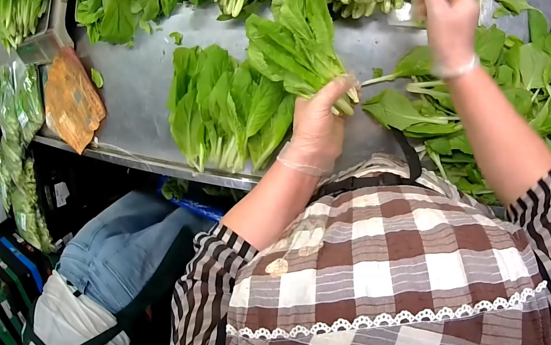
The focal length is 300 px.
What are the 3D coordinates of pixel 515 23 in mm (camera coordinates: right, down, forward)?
(421, -270, 353)

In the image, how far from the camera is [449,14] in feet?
0.829

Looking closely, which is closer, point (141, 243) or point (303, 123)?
point (303, 123)

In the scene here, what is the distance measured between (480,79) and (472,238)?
0.187m

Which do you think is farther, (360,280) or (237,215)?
(237,215)

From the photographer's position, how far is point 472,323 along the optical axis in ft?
0.501

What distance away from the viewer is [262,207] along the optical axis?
359 millimetres

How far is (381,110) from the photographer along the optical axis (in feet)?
1.570

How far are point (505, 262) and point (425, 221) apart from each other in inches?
3.23

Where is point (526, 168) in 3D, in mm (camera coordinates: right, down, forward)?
(273, 2, 243)

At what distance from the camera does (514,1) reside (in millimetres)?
336

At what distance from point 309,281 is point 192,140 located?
40.2 cm

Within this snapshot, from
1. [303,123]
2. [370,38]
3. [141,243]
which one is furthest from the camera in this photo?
[141,243]

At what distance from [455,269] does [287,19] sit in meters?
0.329

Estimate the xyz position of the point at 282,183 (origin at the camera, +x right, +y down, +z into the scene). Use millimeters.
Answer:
(8, 13, 358)

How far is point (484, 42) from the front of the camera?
0.370 meters

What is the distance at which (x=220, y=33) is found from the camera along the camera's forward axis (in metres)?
0.514

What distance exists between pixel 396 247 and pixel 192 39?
518 millimetres

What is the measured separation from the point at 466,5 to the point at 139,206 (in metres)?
1.154

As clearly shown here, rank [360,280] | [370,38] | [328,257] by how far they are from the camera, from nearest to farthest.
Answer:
[360,280] < [328,257] < [370,38]

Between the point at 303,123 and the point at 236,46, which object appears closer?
the point at 303,123

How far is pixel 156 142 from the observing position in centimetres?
62.1

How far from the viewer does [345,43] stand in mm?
465
